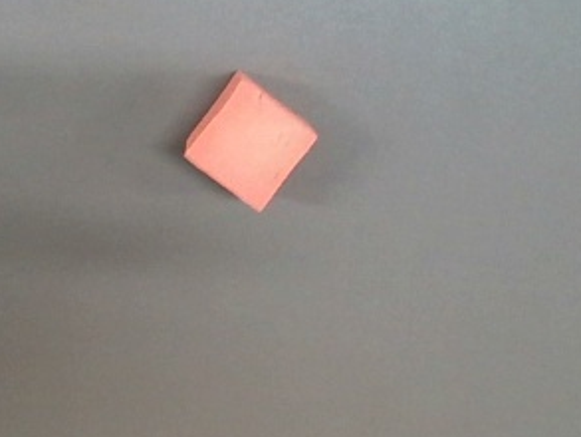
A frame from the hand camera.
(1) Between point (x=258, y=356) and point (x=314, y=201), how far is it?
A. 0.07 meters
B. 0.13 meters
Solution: B.
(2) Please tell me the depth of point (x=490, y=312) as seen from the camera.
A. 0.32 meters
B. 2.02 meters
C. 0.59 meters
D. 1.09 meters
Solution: C.
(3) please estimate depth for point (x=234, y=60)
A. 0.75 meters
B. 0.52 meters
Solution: B.
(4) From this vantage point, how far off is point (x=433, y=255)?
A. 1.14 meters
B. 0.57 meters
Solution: B.
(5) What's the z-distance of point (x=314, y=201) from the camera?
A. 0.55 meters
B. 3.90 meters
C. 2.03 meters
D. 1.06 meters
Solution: A.
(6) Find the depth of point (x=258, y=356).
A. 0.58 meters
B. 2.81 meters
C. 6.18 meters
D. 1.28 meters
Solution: A.
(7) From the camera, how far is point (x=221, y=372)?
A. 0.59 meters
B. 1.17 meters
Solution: A.
